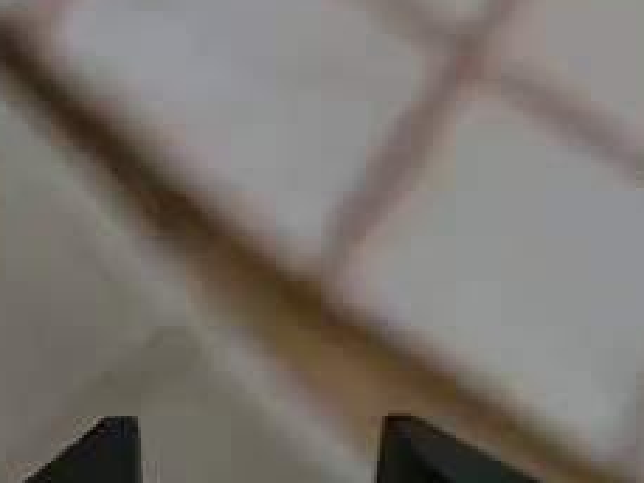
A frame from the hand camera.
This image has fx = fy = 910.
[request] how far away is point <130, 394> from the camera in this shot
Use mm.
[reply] 141
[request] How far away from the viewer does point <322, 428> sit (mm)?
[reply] 149
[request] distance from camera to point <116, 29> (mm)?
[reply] 156
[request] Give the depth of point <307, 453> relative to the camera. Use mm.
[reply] 147
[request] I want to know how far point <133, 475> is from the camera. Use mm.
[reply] 88
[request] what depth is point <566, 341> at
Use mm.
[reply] 164
